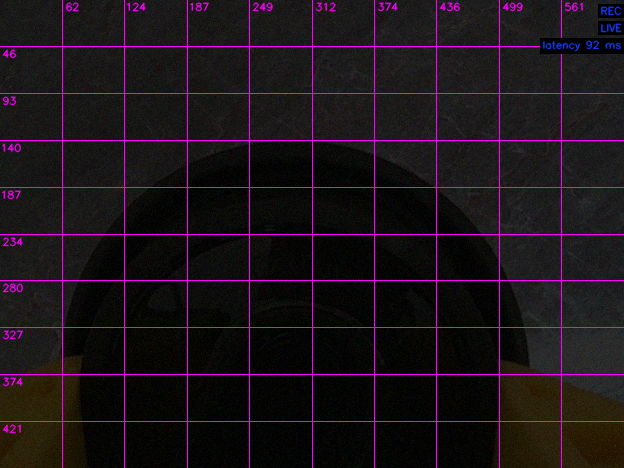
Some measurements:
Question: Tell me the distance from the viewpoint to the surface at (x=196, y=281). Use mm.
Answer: 83

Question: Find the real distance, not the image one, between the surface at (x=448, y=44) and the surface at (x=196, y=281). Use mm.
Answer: 163

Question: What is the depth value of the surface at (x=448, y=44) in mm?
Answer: 203

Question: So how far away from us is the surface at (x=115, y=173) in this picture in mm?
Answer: 207

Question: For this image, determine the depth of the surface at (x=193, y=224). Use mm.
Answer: 81

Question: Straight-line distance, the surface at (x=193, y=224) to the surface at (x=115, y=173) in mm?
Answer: 142

